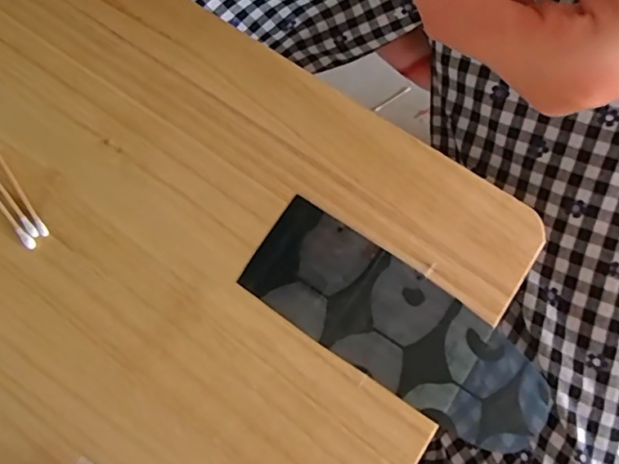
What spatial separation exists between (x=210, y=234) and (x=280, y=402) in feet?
0.318

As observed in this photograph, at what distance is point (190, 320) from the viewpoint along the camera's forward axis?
0.272 metres

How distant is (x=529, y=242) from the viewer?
291 mm

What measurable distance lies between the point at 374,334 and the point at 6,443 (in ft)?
0.655

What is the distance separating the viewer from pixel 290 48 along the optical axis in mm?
389

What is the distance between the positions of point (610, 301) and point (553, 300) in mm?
29

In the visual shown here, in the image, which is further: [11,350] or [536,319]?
[536,319]

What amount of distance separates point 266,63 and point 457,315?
0.180 meters

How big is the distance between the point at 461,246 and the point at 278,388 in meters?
0.126

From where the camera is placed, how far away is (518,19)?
0.485 feet

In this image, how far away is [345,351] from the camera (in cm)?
27.5

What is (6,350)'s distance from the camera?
0.265m

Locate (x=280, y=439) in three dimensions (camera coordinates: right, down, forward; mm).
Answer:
(-16, 107, 267)

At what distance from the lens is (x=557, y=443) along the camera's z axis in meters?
0.321

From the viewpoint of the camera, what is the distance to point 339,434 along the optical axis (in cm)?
27.0

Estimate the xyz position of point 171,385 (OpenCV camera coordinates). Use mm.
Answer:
(-74, 81, 268)

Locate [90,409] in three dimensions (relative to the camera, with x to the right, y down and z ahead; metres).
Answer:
(-0.115, 0.093, 0.262)

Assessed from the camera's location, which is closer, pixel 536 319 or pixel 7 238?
pixel 7 238

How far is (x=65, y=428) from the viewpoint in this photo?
0.849ft

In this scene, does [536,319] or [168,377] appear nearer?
[168,377]

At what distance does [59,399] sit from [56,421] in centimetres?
1.1
